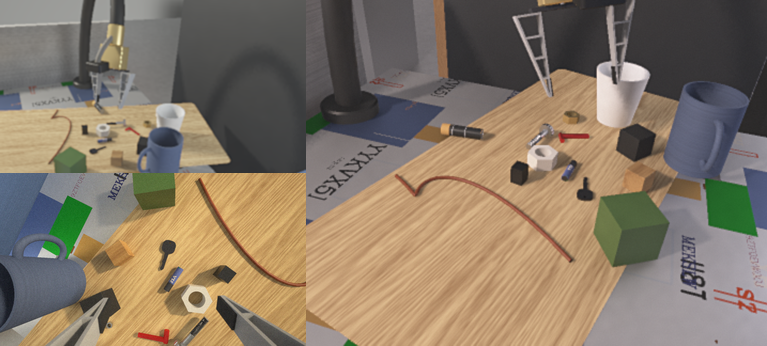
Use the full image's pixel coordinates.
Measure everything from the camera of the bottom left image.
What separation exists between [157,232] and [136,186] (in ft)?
0.262

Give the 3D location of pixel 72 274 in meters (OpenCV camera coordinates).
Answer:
(-0.131, 0.024, 0.226)

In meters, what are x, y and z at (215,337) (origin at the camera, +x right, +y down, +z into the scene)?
(0.098, 0.123, 0.220)

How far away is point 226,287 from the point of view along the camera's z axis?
221 mm

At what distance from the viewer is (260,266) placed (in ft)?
0.691

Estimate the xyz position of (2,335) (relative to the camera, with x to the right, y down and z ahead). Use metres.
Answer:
(-1.428, 0.720, 1.327)

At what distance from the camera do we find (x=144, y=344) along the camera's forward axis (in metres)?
0.236

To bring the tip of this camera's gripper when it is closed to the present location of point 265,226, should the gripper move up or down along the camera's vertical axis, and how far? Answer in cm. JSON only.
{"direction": "up", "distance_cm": 8.6}

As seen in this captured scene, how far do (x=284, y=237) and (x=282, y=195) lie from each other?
65mm

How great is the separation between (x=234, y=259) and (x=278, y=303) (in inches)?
3.44

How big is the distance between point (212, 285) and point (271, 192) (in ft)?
0.558

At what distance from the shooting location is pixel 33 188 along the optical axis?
0.443 m

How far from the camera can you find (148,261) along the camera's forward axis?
241mm

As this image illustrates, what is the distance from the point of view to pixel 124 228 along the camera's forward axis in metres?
0.250

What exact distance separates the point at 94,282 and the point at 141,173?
19.5cm

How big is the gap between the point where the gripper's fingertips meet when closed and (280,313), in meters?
0.211

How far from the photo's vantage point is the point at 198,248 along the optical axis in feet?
0.754

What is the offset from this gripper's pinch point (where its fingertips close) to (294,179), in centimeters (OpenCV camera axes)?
(20.6, -15.6, 10.3)

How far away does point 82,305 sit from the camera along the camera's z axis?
0.214 m

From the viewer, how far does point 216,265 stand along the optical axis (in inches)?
8.83

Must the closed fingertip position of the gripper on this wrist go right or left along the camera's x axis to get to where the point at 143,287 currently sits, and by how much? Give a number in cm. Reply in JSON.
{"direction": "left", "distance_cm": 2.5}

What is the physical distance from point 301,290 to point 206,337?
0.155 metres
